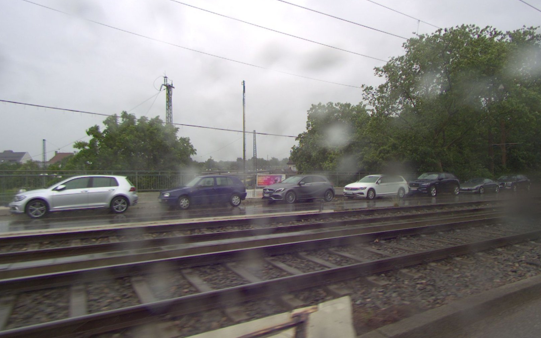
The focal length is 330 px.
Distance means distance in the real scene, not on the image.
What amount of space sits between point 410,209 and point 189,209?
878 centimetres

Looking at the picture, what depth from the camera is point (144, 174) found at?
920 inches

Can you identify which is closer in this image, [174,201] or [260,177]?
[174,201]

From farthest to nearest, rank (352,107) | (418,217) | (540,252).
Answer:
(352,107) > (418,217) > (540,252)

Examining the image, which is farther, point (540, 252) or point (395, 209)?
point (395, 209)

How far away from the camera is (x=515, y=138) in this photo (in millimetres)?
41517

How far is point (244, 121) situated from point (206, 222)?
63753mm

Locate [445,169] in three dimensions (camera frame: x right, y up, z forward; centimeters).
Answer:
(1894, -8, 3593)

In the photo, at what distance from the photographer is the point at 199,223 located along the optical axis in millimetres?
8033

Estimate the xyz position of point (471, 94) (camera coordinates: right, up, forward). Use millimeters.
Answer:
(21414, 7586, 35275)

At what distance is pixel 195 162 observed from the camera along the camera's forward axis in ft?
89.8

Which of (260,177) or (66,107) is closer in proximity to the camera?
(66,107)

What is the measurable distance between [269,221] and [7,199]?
903cm

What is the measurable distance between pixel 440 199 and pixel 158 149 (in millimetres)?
17889

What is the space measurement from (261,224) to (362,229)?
96.2 inches

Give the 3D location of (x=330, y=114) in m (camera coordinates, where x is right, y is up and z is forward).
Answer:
(12.03, 10.45, 66.05)

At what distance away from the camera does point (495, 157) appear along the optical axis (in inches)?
1639

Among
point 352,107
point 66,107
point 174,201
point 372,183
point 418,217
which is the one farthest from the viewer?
point 352,107

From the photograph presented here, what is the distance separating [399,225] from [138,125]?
20.3 meters

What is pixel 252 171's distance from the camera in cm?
2298

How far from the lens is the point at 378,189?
2009 cm

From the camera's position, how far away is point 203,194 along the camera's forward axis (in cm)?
1450

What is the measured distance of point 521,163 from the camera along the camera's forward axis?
4227 cm
